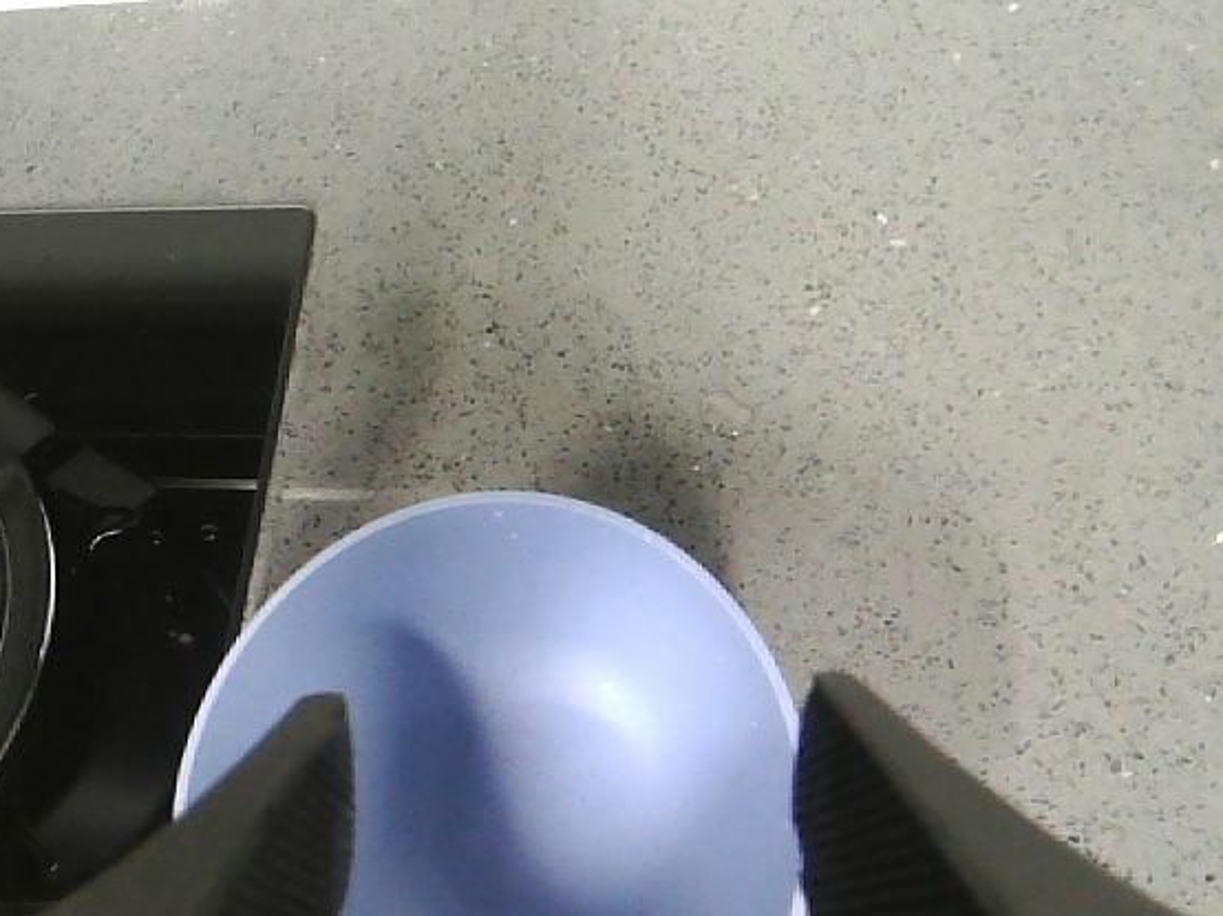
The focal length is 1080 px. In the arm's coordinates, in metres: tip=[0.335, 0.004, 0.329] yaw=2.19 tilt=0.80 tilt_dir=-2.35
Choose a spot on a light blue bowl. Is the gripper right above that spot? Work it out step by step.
Light blue bowl: pixel (575, 725)
Going straight down, the gripper lands at: (711, 869)
Gap right in the image ≈ -0.038 m
Gap up in the image ≈ 0.042 m
Image right, in the arm's axes = (cos(yaw), sin(yaw)) = (cos(2.19), sin(2.19)) = (-0.580, 0.814)
Image up, in the arm's axes = (-sin(yaw), cos(yaw)) = (-0.814, -0.580)
Move = gap right × image right + gap up × image up = -0.038 × (-0.580, 0.814) + 0.042 × (-0.814, -0.580) = (-0.012, -0.055) m
Target = tip + move = (0.335, 0.004) + (-0.012, -0.055) = (0.323, -0.051) m
Length of the move = √((-0.012)² + (-0.055)²) = 0.056 m
Lined up (within 0.02 m)? 0.056 ≥ 0.02, so no
